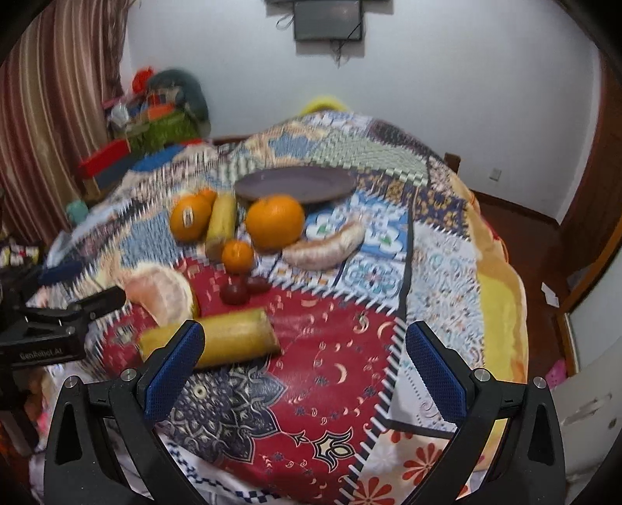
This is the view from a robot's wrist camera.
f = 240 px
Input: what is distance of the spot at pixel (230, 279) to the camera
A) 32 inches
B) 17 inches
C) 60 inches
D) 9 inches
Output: D
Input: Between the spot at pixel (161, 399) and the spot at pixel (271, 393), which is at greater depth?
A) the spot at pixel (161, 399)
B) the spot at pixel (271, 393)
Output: B
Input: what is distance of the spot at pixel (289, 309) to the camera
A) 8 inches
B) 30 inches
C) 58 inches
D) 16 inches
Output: A
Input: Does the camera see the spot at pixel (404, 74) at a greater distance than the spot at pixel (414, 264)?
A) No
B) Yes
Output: B
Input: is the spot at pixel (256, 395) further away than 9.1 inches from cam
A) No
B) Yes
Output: A
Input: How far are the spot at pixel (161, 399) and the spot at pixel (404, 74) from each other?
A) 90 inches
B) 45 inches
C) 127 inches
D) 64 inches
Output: D
